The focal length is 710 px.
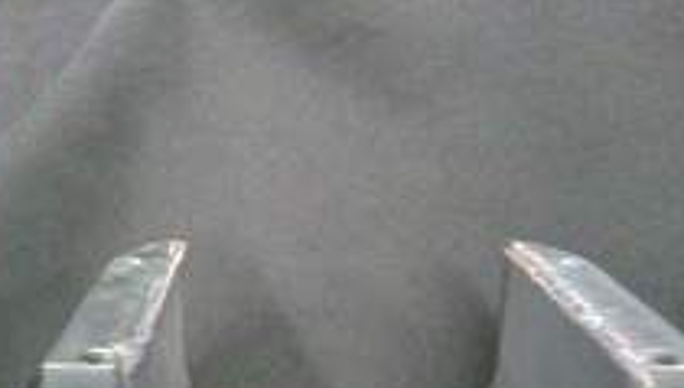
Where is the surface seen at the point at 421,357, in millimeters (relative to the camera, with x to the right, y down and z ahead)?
(12, 25, 110)

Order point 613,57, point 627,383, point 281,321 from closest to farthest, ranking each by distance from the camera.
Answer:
point 627,383 < point 281,321 < point 613,57

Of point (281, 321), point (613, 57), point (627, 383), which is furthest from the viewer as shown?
point (613, 57)

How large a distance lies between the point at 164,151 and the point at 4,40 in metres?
0.058

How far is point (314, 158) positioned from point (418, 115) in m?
0.024

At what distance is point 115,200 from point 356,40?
0.065 m

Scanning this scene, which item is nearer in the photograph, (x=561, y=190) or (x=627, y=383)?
(x=627, y=383)

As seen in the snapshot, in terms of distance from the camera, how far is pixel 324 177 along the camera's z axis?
0.478ft

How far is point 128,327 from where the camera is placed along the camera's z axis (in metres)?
0.075

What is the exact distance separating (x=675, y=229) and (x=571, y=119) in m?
0.037

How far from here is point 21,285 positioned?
121 mm

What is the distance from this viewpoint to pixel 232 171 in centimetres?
14.1

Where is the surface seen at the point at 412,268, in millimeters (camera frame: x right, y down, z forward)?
(12, 13, 122)

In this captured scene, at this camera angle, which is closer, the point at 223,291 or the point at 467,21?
the point at 223,291

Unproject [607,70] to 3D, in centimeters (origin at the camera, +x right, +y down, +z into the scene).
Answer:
(5.6, -2.6, 15.8)

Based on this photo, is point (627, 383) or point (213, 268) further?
point (213, 268)

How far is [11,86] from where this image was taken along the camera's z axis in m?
0.156

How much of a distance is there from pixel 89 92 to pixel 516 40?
0.094m

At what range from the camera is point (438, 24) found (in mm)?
165

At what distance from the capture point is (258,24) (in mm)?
165

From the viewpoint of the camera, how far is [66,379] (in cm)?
6.7

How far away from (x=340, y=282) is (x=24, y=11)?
0.354 feet

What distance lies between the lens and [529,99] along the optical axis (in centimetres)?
15.4
